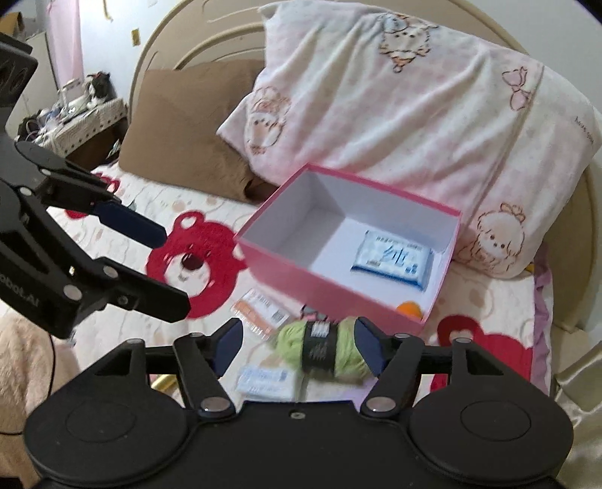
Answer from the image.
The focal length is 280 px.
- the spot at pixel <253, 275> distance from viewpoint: 47.0 cm
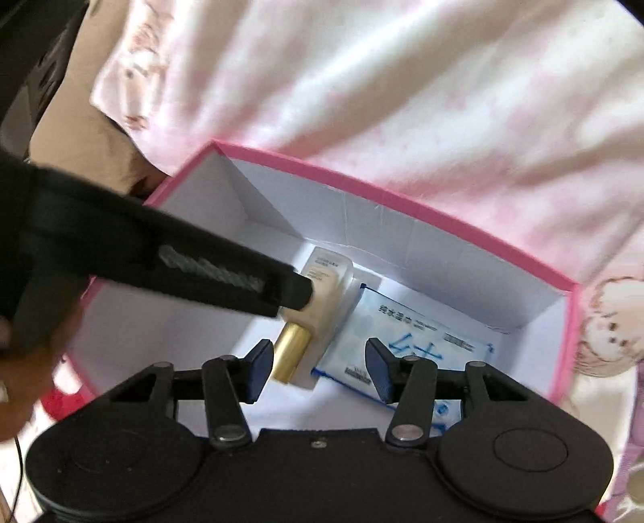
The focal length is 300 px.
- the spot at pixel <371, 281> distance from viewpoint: 25.2 cm
